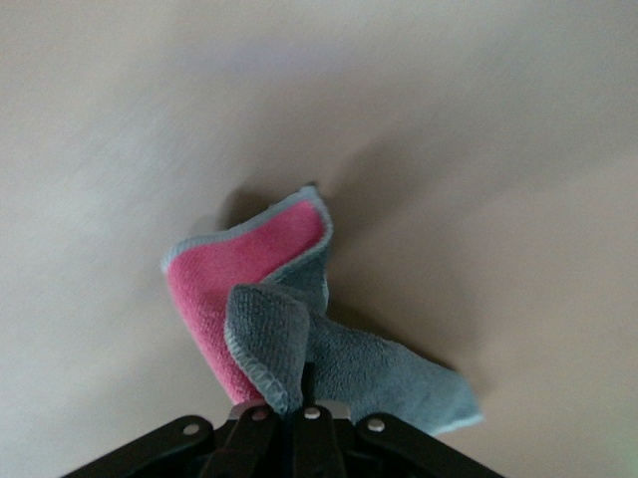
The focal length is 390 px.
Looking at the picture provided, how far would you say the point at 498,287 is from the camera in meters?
0.231

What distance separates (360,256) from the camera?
225 mm

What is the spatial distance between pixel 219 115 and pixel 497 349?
22.7 cm

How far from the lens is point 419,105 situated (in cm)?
17.9

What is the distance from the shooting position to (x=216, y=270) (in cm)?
19.5

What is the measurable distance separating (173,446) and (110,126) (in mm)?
161

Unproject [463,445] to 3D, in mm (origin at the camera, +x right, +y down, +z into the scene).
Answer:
(116, 168, 314)

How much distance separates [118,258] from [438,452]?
8.43 inches

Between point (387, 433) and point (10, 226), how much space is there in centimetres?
24.8

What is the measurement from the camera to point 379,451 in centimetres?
10.1

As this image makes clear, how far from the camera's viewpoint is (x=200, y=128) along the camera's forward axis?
0.192 metres

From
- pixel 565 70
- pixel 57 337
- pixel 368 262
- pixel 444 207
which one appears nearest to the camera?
pixel 565 70

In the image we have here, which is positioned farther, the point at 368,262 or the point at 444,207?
the point at 368,262

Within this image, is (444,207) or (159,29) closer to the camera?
(159,29)

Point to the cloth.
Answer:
(289, 319)

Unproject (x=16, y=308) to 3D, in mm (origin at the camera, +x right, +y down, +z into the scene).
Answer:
(-213, 47, 266)

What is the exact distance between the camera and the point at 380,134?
18.8 cm

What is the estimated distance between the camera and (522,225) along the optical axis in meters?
0.208
